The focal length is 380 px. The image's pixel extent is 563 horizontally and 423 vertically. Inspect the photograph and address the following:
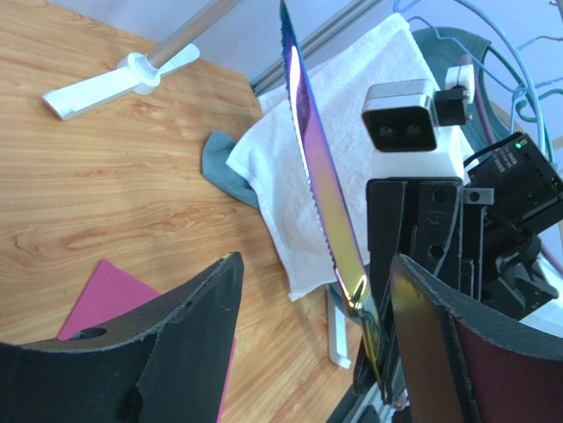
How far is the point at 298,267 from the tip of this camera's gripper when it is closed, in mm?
506

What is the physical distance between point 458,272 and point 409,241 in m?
0.034

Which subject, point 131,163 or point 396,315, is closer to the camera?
point 396,315

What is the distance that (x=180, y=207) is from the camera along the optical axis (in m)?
0.559

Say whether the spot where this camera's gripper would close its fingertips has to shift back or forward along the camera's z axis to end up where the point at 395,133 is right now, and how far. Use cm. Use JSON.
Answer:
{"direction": "forward", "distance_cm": 7.8}

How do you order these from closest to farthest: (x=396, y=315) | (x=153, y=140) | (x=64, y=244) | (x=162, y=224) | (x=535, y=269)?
(x=396, y=315) → (x=535, y=269) → (x=64, y=244) → (x=162, y=224) → (x=153, y=140)

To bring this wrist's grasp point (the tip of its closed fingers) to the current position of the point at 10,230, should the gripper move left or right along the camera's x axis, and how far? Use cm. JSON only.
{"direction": "left", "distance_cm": 26.3}

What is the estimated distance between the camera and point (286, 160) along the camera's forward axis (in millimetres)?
678

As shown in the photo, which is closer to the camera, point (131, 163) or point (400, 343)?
point (400, 343)

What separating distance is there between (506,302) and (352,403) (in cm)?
46.8

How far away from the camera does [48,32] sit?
523mm

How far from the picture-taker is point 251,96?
0.906 metres

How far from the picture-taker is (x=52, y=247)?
0.397 meters

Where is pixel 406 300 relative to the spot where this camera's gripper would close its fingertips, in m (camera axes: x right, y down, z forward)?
(0.025, 0.007, -0.033)

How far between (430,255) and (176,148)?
1.605 feet

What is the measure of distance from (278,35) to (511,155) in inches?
27.24

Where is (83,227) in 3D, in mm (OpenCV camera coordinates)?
(-213, 17, 432)

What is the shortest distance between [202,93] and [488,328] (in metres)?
0.740

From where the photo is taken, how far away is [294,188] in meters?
0.663

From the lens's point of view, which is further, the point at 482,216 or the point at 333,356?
the point at 333,356

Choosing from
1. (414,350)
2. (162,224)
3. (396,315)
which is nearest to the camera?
(414,350)

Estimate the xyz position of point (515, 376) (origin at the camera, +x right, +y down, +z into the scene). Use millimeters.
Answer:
(33, 24, 51)

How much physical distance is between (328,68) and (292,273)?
34.4cm

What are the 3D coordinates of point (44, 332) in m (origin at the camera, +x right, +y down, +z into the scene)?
(-0.209, 0.108, 0.356)

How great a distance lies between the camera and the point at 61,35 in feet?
1.760

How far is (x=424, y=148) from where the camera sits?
8.84 inches

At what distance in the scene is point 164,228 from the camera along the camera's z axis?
51.8cm
